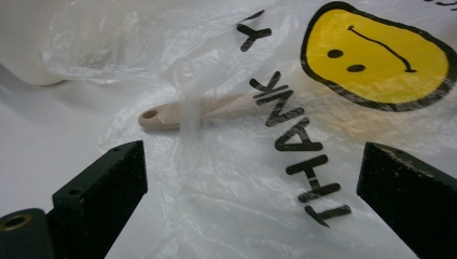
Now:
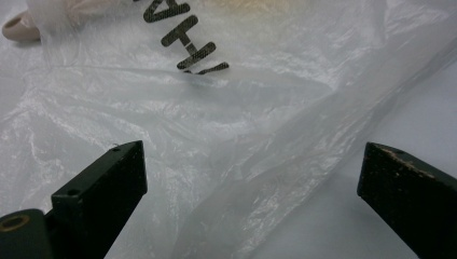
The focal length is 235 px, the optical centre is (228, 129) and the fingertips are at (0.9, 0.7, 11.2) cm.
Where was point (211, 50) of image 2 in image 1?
[335, 189]
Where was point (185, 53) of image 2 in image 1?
[307, 185]
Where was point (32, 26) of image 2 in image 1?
[167, 123]
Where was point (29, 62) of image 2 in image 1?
[154, 150]
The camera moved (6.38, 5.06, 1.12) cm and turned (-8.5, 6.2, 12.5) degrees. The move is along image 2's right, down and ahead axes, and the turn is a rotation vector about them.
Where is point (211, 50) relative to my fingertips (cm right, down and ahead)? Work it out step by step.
Match in image 1: (335, 189)
Lens distortion: small
Without the rotation = (335, 189) rotated by (8.5, -6.2, -12.5) degrees = (310, 131)
Disparity in x = 310 - 211 = 99 px
Pixels from centre = 310 - 228 = 82 px
Depth = (focal length * move right - pixels from centre * move ahead) / disparity = (235 * 6.38 - 82 * 1.12) / 99 = (1499.3 - 91.84) / 99 = 1407.46 / 99 = 14.2 cm
Right of the camera = (x - centre x) * depth / focal length = (211 - 228) * 14.2 / 235 = -1.0 cm
Down from the camera = (y - centre y) * depth / focal length = (50 - 129) * 14.2 / 235 = -4.8 cm
Offset = (right, down, depth) - fingertips = (-1.0, -4.8, 14.2) - (0.9, 0.7, 11.2) = (-1.9, -5.5, 3.0) cm
Would the fingertips close on that exact spot? no
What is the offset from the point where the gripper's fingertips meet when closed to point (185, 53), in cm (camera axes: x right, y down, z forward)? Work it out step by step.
Match in image 1: (307, 185)
Lens distortion: small
Without the rotation = (307, 185) rotated by (8.5, -6.2, -12.5) degrees = (285, 134)
Disparity in x = 285 - 185 = 100 px
Pixels from centre = 285 - 228 = 57 px
Depth = (focal length * move right - pixels from centre * move ahead) / disparity = (235 * 6.38 - 57 * 1.12) / 100 = (1499.3 - 63.84) / 100 = 1435.46 / 100 = 14.4 cm
Right of the camera = (x - centre x) * depth / focal length = (185 - 228) * 14.4 / 235 = -2.6 cm
Down from the camera = (y - centre y) * depth / focal length = (53 - 129) * 14.4 / 235 = -4.7 cm
Offset = (right, down, depth) - fingertips = (-2.6, -4.7, 14.4) - (0.9, 0.7, 11.2) = (-3.5, -5.4, 3.2) cm
Would the fingertips close on that exact spot? no
